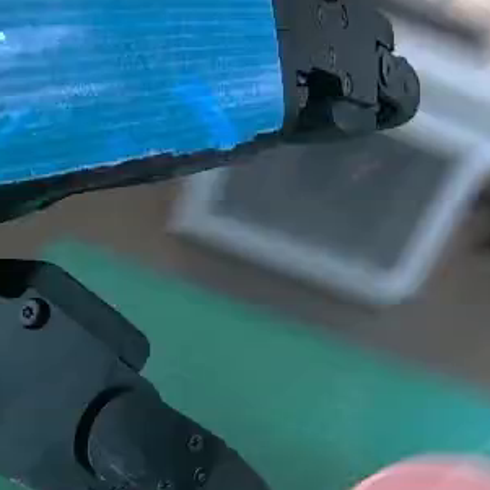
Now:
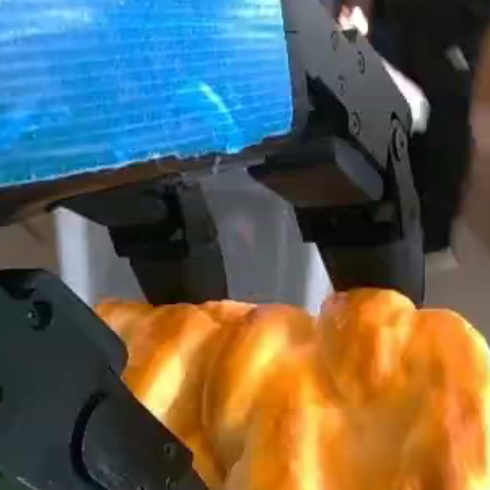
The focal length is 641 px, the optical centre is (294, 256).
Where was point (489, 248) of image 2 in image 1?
out of view
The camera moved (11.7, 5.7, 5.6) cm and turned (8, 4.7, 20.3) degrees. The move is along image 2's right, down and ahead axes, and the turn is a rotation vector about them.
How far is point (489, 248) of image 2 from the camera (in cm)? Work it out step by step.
Match in image 1: out of view, so can't triangulate
Estimated depth ≈ 238.1 cm
